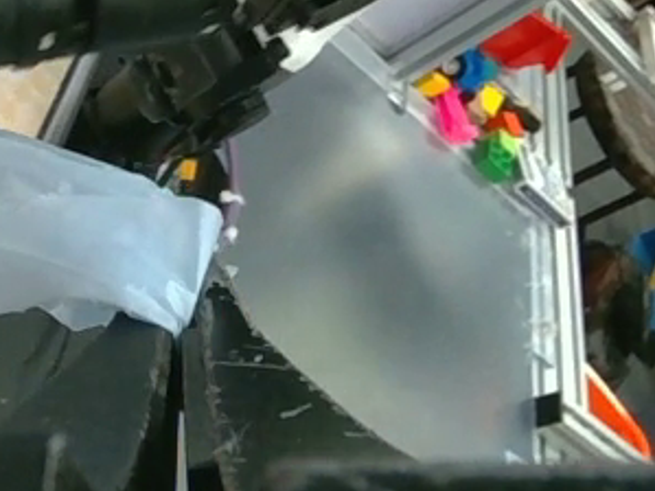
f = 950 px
### Determine the distance from point x=533, y=112 to point x=504, y=90. (in cm) Tell me briefly.
Roughly 4.6 centimetres.

### What's the distance to point x=533, y=112 from the camera position? (in cm) Tell me briefly.
Roughly 110.9 centimetres from the viewpoint.

### Hey, which is nearer the camera, point x=539, y=183 or point x=296, y=266? Tell me briefly.
Point x=296, y=266 is closer to the camera.

### which of point x=546, y=75 and point x=53, y=406 does the camera see from farther away
Tell me briefly.
Point x=546, y=75 sits farther back.

### is point x=616, y=132 nearer to camera compared to point x=504, y=90
No

